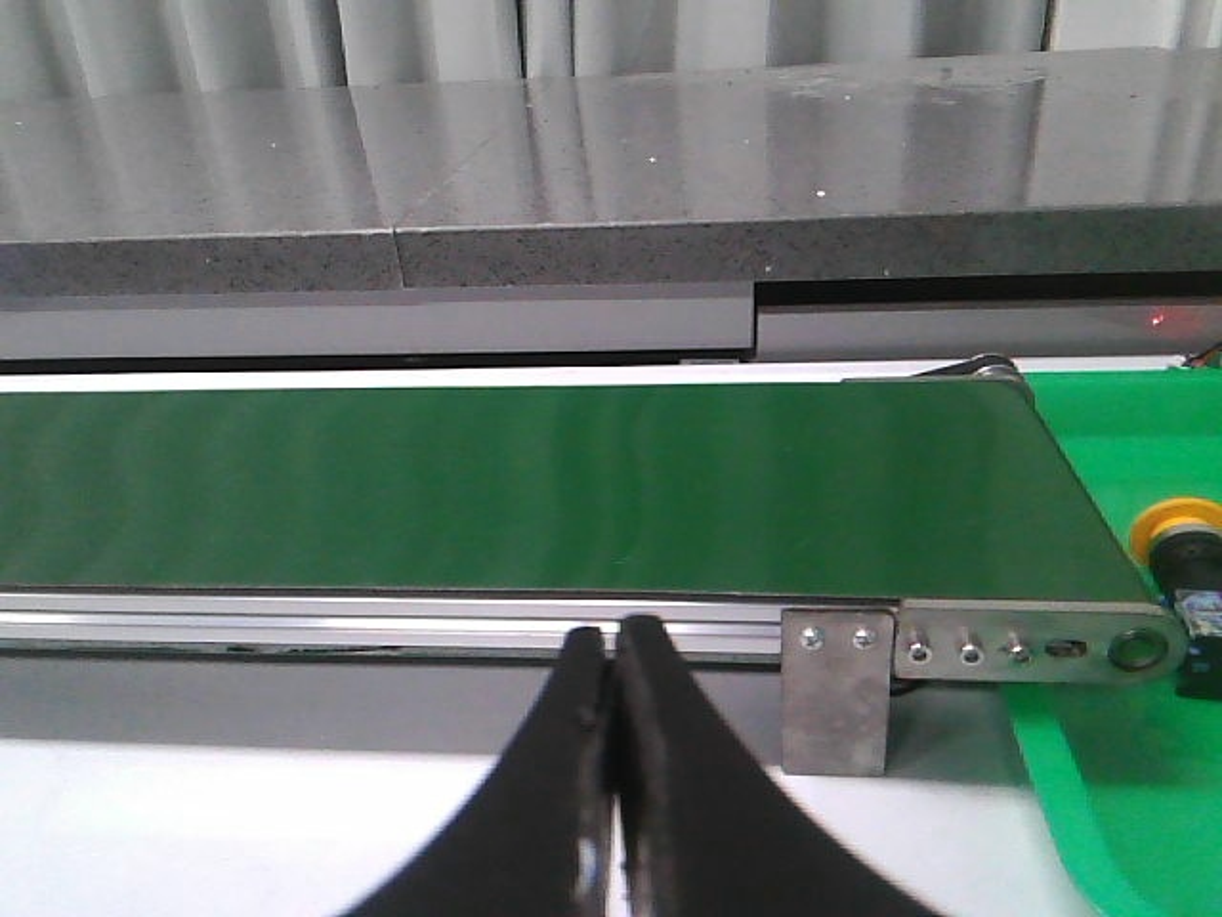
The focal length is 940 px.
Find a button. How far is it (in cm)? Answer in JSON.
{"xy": [1188, 575], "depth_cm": 34.0}
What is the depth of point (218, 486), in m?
0.37
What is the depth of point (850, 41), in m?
1.08
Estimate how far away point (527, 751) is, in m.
0.08
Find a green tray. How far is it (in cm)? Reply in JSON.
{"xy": [1127, 767], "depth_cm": 30.4}
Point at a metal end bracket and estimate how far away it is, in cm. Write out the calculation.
Position in the image: (839, 690)
Edges: (781, 692), (888, 692)
Apparent span = 888 − 781 = 107 px
Actual span ≈ 3.3 cm
Distance = focal length × actual span / apparent span = 940 × 3.3 / 107 = 29.0 cm
